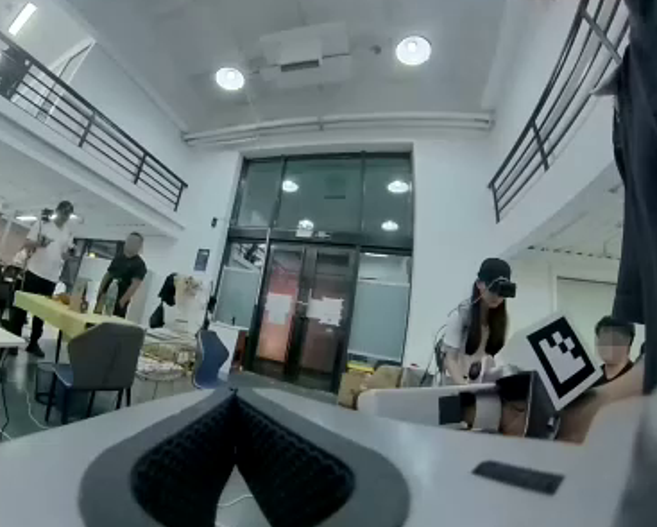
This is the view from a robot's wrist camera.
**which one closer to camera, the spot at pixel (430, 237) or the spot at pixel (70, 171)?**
spot at pixel (70, 171)

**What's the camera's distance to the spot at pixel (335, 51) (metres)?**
3.84

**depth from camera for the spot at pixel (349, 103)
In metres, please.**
4.93

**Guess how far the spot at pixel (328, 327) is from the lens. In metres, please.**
4.59

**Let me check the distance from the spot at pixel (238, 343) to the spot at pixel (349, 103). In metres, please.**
4.88

